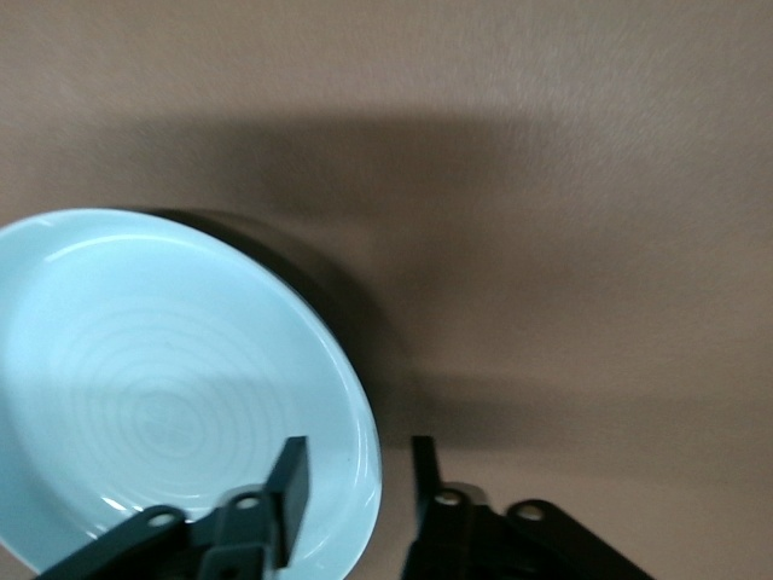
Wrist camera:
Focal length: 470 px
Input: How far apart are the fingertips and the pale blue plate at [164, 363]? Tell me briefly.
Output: 0.087 m, roughly.
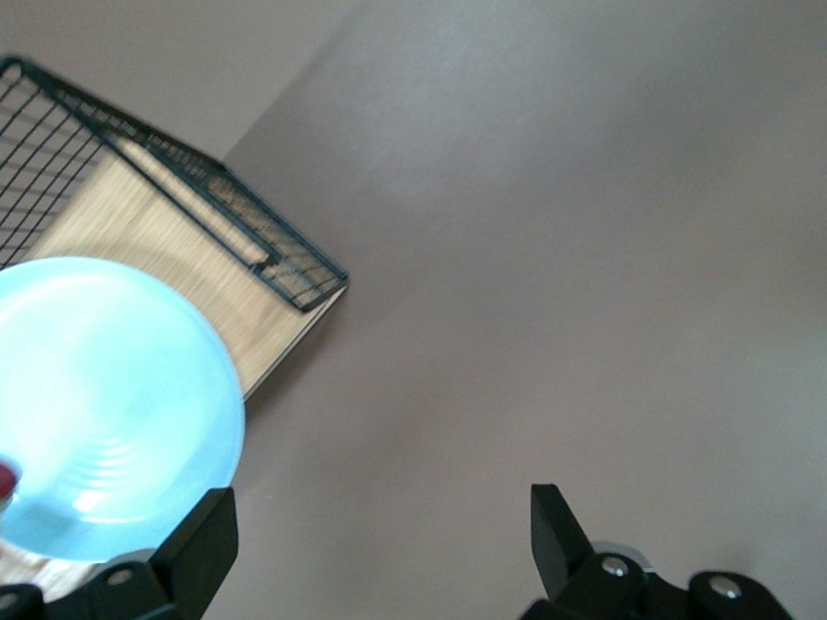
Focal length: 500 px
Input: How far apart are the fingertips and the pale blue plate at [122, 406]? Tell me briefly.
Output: 0.219 m, roughly.
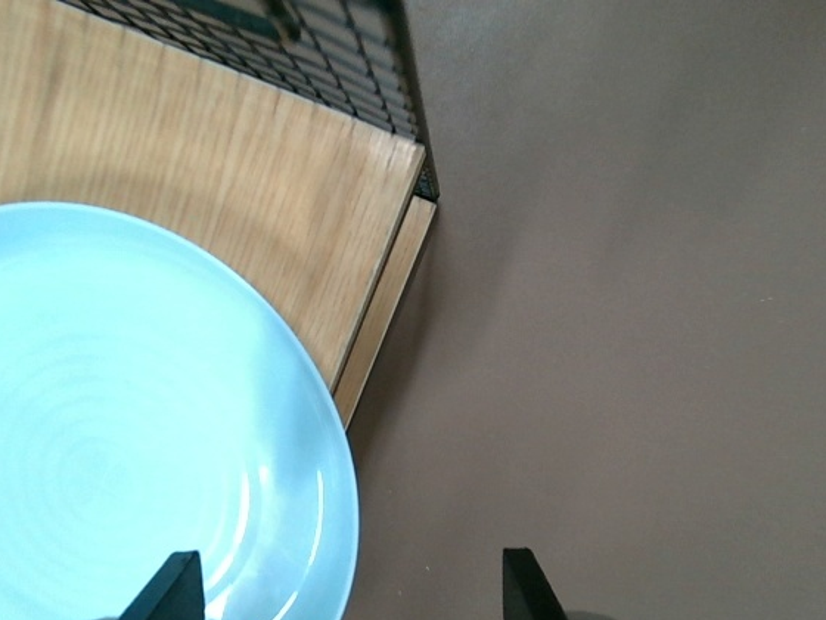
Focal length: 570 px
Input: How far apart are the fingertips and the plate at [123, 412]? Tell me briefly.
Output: 0.090 m, roughly.
